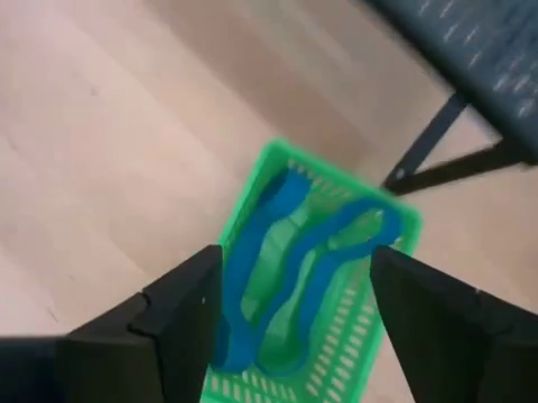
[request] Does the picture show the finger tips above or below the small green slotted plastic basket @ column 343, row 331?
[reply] above
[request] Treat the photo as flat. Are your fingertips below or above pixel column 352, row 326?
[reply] above
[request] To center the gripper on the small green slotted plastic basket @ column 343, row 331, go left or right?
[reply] right
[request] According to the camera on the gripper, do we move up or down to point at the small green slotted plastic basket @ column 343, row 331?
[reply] down
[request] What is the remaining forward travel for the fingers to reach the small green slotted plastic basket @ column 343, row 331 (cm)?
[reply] 10.2 centimetres
